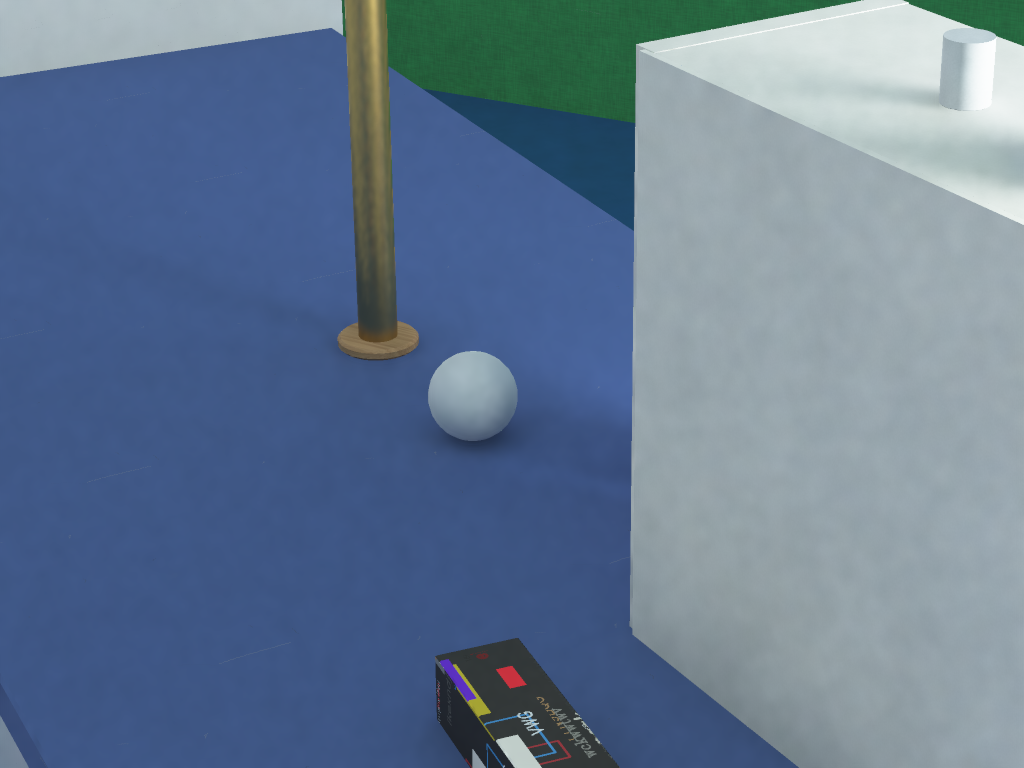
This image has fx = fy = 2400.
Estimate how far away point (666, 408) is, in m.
1.224
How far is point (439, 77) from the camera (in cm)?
493.2
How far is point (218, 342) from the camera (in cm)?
166.9
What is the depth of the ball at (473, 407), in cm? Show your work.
Physical span ≈ 5.6 cm
Opposite edges: (473, 351), (473, 440)
Span in pixels = 440 − 351 = 89 px
Depth = focal length × physical span ÷ span in pixels = 2400 × 5.6 ÷ 89 = 151.0 cm
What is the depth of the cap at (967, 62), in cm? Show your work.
Physical span ≈ 3.7 cm
Opposite edges: (964, 110), (970, 28)
Span in pixels = √((970 − 964)² + (110 − 28)²) = 82 px
Depth = focal length × physical span ÷ span in pixels = 2400 × 3.7 ÷ 82 = 108.3 cm
